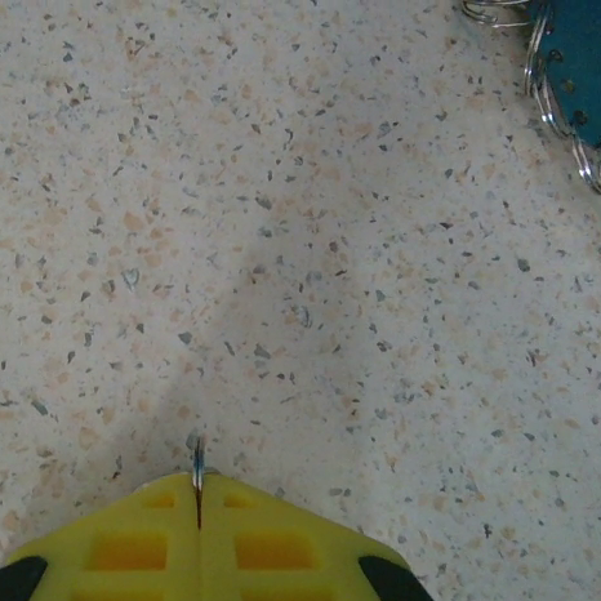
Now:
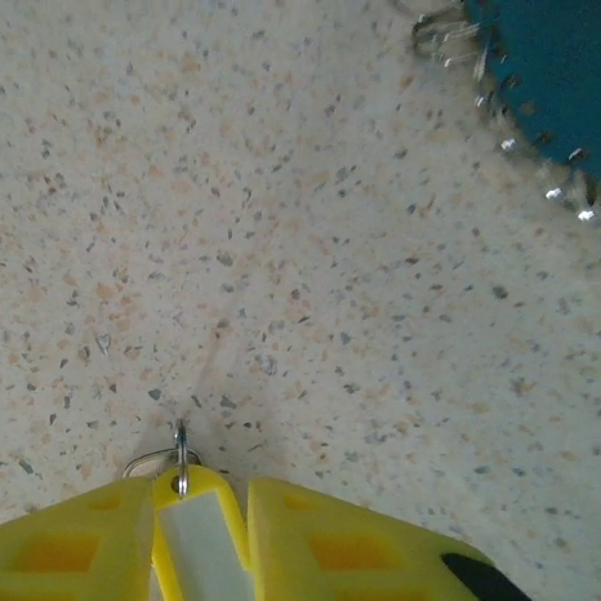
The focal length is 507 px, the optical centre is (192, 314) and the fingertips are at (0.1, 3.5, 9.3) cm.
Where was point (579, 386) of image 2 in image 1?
[585, 360]
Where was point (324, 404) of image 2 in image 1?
[357, 360]
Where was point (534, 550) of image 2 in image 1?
[537, 508]
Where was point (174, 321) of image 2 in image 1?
[208, 262]
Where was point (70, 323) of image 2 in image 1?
[93, 252]
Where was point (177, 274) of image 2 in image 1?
[213, 211]
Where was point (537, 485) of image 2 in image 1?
[544, 449]
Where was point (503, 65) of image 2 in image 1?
[549, 39]
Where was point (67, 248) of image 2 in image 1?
[91, 169]
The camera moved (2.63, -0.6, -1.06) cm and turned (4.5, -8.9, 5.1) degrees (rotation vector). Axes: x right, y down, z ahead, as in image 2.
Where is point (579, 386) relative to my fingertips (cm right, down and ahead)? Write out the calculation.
Match in image 1: (585, 360)
Lens distortion: small
Without the rotation = (585, 360) rotated by (-4.5, 8.9, -5.1) degrees = (739, 366)
Parallax in x = 739 - 579 = 160 px
Pixels from centre = 739 - 192 = 547 px
Depth = (focal length * move right - pixels from centre * move ahead) / parallax = (507 * 2.63 - 547 * (-1.06)) / 160 = (1333.41 - (-579.82)) / 160 = 1913.23 / 160 = 12.0 cm
Right of the camera = (x - centre x) * depth / focal length = (579 - 192) * 12.0 / 507 = 9.2 cm
Down from the camera = (y - centre y) * depth / focal length = (386 - 314) * 12.0 / 507 = 1.7 cm
Offset = (right, down, depth) - fingertips = (9.2, 1.7, 12.0) - (0.1, 3.5, 9.3) = (9.1, -1.8, 2.7) cm
If I closed now, would that point be between the fingertips? no
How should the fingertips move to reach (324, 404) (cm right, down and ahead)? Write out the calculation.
Match in image 1: (357, 360)
Lens distortion: small
Without the rotation = (357, 360) rotated by (-4.5, 8.9, -5.1) degrees = (457, 385)
Parallax in x = 457 - 324 = 133 px
Pixels from centre = 457 - 192 = 265 px
Depth = (focal length * move right - pixels from centre * move ahead) / parallax = (507 * 2.63 - 265 * (-1.06)) / 133 = (1333.41 - (-280.9)) / 133 = 1614.31 / 133 = 12.1 cm
Right of the camera = (x - centre x) * depth / focal length = (324 - 192) * 12.1 / 507 = 3.2 cm
Down from the camera = (y - centre y) * depth / focal length = (404 - 314) * 12.1 / 507 = 2.1 cm
Offset = (right, down, depth) - fingertips = (3.2, 2.1, 12.1) - (0.1, 3.5, 9.3) = (3.1, -1.4, 2.8) cm
If I closed now, would that point be between the fingertips? no
